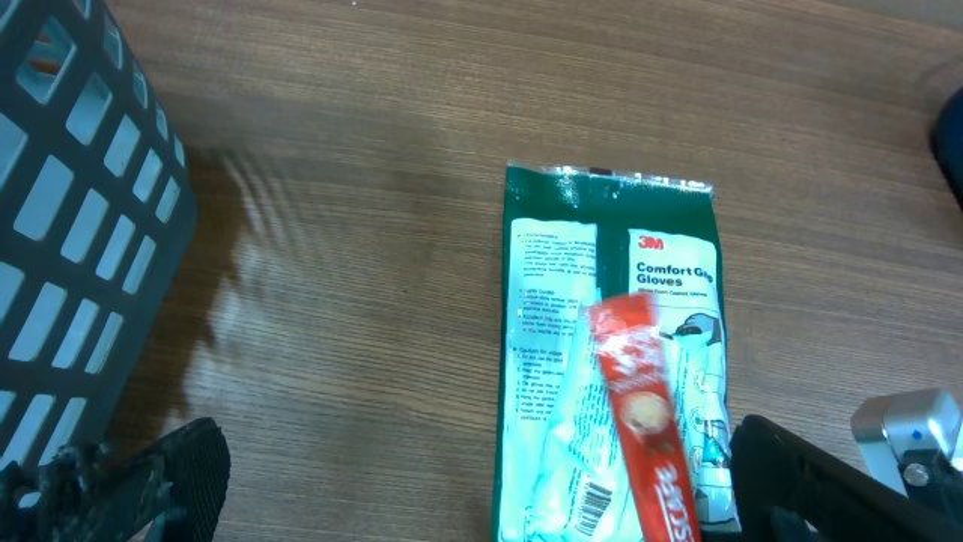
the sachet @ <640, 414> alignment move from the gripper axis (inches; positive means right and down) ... [+2.8, +3.2]
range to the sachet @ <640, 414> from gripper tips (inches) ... 5.8
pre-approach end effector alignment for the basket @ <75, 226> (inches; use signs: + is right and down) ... [-5.7, -0.5]
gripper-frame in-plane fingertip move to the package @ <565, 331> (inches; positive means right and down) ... [+1.7, +2.9]
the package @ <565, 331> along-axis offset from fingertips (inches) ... 6.0
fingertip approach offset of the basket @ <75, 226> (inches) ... 3.5
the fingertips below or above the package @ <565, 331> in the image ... below
